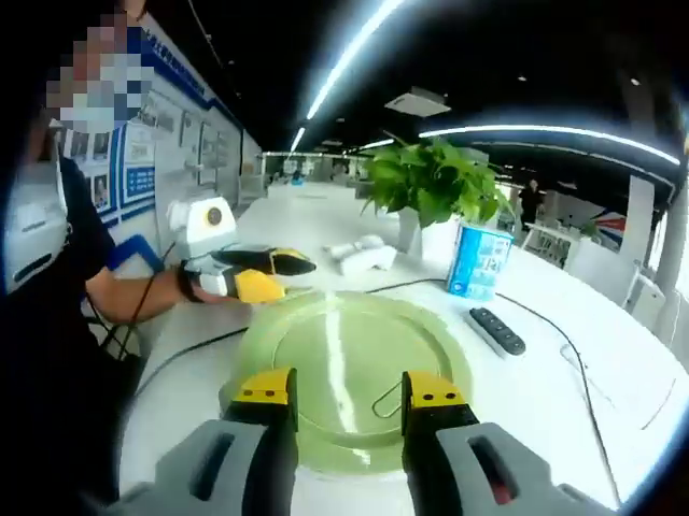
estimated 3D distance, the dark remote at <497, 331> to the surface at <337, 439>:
28.2 centimetres.
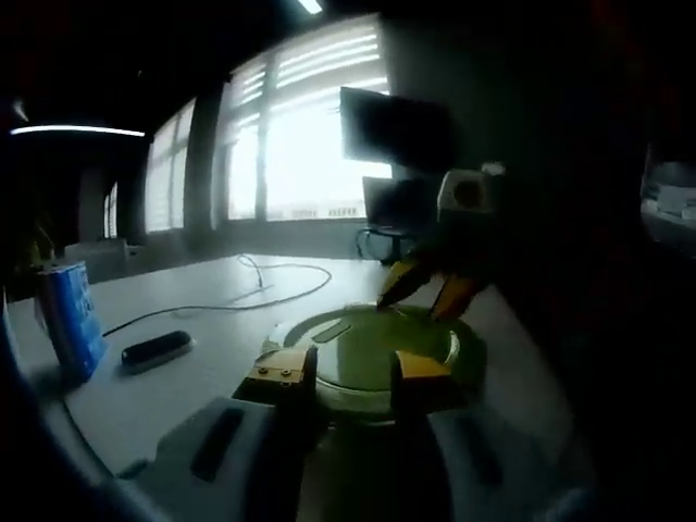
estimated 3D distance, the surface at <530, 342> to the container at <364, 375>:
28.2 centimetres.
